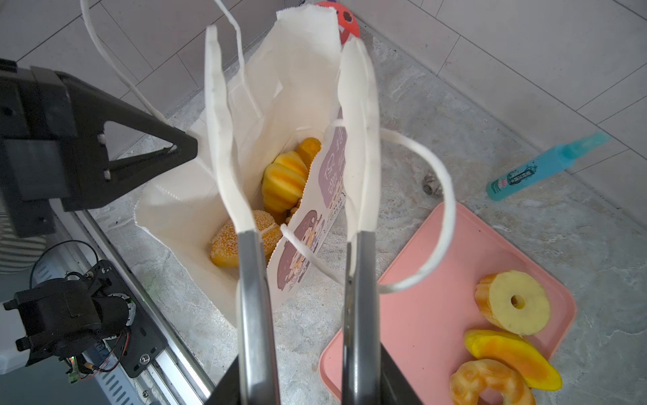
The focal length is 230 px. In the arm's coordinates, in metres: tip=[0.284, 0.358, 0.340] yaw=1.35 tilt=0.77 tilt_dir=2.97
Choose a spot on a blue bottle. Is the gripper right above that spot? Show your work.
Blue bottle: at (558, 158)
Spot straight below the gripper: (317, 307)
Offset right in the picture ≈ 0.331 m
Offset up in the picture ≈ 0.186 m
Picture right, in the arm's axes = (cos(yaw), sin(yaw)) = (cos(1.35), sin(1.35)) = (0.219, 0.976)
Picture up, in the arm's axes = (-sin(yaw), cos(yaw)) = (-0.976, 0.219)
Move = offset right × picture right + offset up × picture up = 0.331 × (0.219, 0.976) + 0.186 × (-0.976, 0.219) = (-0.109, 0.364) m
New position = tip + move = (0.284, 0.358) + (-0.109, 0.364) = (0.175, 0.722) m
Length of the move = √((-0.109)² + 0.364²) = 0.380 m
Lined up (within 0.02 m)? 0.380 ≥ 0.02, so no
